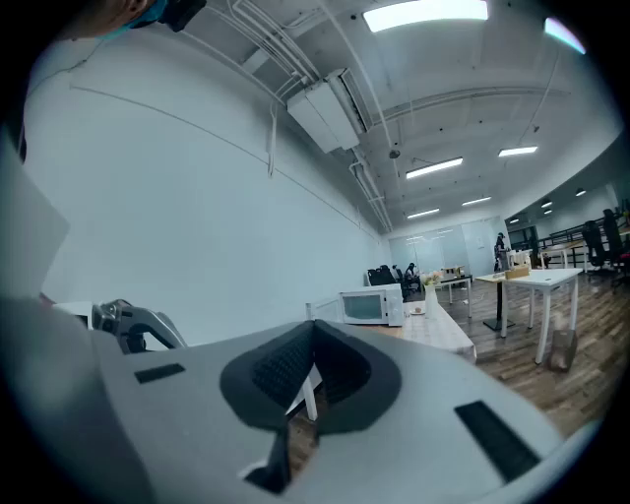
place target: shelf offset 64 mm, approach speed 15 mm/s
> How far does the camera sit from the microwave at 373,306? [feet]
3 feet.
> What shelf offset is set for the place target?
64 mm
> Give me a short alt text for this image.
Fisheye gripper view of an open-plan office
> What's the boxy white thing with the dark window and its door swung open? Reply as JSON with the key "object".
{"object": "microwave"}
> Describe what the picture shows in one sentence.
A fisheye view over a grey and black gripper shows a large room with a plain pale wall, white tables, a microwave, a wood-look floor and strip lights on the ceiling.
